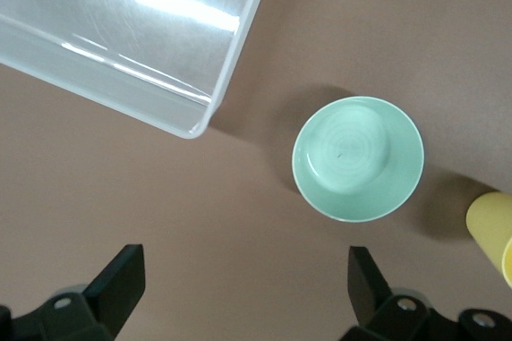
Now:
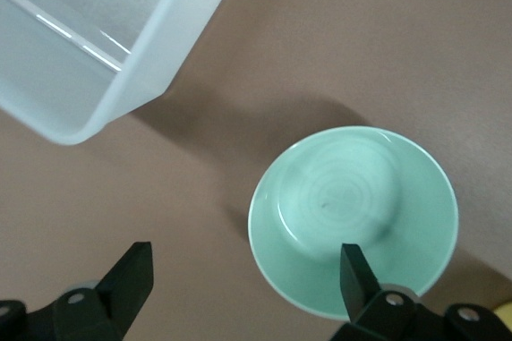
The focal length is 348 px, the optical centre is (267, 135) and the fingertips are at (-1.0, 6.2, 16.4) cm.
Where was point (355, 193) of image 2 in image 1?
[358, 143]
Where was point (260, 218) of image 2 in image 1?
[300, 171]
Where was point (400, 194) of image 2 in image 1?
[388, 138]
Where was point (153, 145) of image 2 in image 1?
[219, 140]
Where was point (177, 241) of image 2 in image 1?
[249, 199]
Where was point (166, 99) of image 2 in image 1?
[222, 108]
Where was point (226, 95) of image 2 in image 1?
[260, 97]
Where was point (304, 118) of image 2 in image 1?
[314, 100]
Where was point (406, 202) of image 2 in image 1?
[393, 143]
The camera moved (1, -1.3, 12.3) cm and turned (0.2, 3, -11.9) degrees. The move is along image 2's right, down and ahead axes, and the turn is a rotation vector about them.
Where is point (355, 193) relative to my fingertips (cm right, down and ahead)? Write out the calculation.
In image 1: (358, 143)
Lens distortion: small
With the camera's turn undone = (358, 143) rotated by (-0.2, -3, 11.9) degrees = (335, 161)
Shift in y = 161 - 193 = -32 px
Pixels from centre = 161 - 135 = 26 px
Depth = (focal length · move down - pixels from centre · move ahead) / shift = (348 · (-1.3) - 26 · 12.3) / (-32) = (-452.4 - 319.8) / (-32) = -772.2 / (-32) = 24.1 cm
Right of the camera = (x - centre x) · depth / focal length = (355 - 267) · 24.1 / 348 = 6.1 cm
Down from the camera = (y - centre y) · depth / focal length = (193 - 135) · 24.1 / 348 = 4.0 cm
From the fingertips = (right, down, depth) - fingertips = (6.1, 4.0, 24.1) - (-1.0, 6.2, 16.4) = (7.1, -2.2, 7.7) cm
Between the fingers? no
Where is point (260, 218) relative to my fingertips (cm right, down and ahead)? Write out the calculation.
In image 1: (300, 171)
Lens distortion: small
With the camera's turn undone = (300, 171) rotated by (-0.2, -3, 11.9) degrees = (274, 176)
Shift in y = 176 - 218 = -42 px
Pixels from centre = 176 - 135 = 41 px
Depth = (focal length · move down - pixels from centre · move ahead) / shift = (348 · (-1.3) - 41 · 12.3) / (-42) = (-452.4 - 504.3) / (-42) = -956.7 / (-42) = 22.8 cm
Right of the camera = (x - centre x) · depth / focal length = (260 - 267) · 22.8 / 348 = -0.5 cm
Down from the camera = (y - centre y) · depth / focal length = (218 - 135) · 22.8 / 348 = 5.4 cm
From the fingertips = (right, down, depth) - fingertips = (-0.5, 5.4, 22.8) - (-1.0, 6.2, 16.4) = (0.5, -0.8, 6.4) cm
Between the fingers? no
